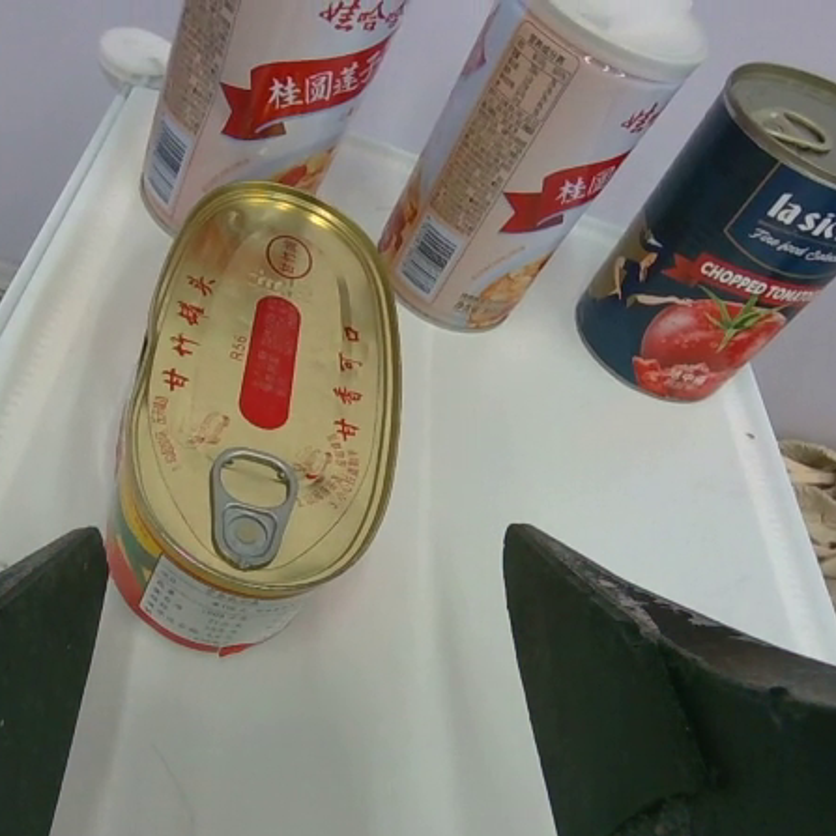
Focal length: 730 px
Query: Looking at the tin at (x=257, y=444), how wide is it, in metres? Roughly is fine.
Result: 0.07 metres
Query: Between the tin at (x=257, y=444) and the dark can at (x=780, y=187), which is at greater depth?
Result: the dark can
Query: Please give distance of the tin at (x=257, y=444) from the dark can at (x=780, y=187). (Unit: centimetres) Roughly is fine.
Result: 19 centimetres
